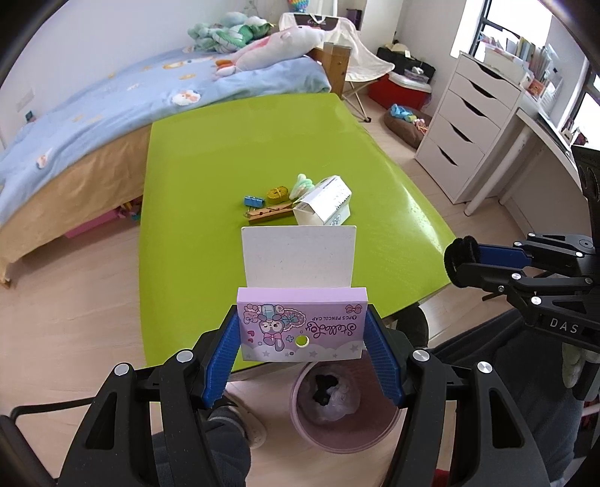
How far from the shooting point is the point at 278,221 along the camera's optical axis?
295 mm

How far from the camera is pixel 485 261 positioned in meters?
0.145

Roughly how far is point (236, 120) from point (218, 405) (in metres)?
0.626

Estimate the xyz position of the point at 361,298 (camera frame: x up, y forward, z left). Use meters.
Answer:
(-0.022, 0.111, -0.029)

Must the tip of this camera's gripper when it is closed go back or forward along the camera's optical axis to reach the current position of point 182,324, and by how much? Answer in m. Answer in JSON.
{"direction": "forward", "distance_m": 0.084}

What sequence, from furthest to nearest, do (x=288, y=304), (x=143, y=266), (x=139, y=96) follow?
1. (x=139, y=96)
2. (x=143, y=266)
3. (x=288, y=304)

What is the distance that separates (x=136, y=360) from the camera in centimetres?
49.4

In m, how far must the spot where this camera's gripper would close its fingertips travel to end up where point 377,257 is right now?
0.180

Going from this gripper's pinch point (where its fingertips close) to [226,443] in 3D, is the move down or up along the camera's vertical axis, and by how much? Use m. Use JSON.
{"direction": "down", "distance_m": 0.223}

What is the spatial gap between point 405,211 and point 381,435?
0.395 m

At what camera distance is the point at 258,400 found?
0.495m

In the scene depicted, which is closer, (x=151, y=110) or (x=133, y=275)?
(x=151, y=110)

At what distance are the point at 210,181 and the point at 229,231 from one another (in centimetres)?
10.7

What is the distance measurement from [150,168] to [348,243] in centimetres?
40.6

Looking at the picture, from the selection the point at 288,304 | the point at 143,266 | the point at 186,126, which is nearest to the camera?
the point at 288,304

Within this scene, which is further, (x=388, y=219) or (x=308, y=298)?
(x=388, y=219)

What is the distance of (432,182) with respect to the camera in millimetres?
1007

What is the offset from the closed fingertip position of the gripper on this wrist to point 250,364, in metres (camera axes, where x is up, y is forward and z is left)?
(-0.073, 0.073, 0.051)

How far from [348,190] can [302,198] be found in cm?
6.4

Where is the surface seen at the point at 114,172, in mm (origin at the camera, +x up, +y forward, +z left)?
(242, 481, 555)

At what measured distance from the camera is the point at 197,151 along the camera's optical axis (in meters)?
0.361

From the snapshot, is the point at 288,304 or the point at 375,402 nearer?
the point at 288,304

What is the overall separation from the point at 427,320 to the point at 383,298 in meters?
0.526

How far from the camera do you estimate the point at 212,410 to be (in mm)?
392

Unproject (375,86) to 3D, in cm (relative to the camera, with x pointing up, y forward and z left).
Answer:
(129.7, 137.4, -56.6)

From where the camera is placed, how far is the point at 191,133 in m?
0.392

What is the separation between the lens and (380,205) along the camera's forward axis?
331mm
